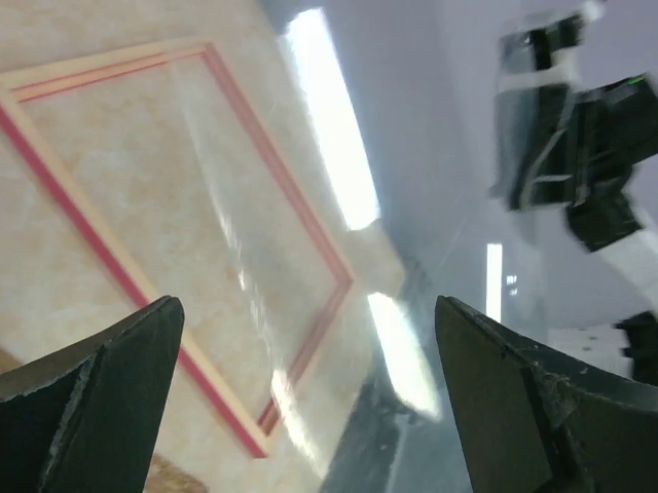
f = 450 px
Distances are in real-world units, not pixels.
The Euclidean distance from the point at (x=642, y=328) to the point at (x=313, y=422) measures 44 cm.
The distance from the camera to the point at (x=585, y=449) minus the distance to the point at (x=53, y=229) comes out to -30 cm.
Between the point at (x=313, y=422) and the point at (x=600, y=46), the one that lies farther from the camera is the point at (x=600, y=46).
